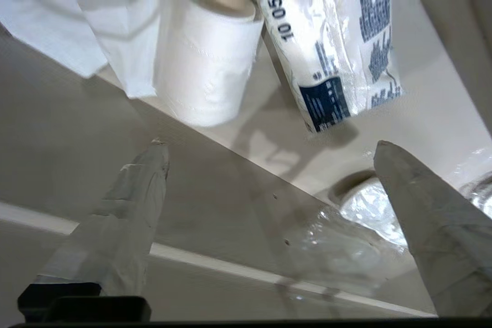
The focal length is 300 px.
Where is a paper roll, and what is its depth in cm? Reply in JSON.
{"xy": [207, 57], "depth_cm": 21.8}
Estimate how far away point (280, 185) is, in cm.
40.4
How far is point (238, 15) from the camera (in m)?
0.202
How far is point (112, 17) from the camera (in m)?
0.209
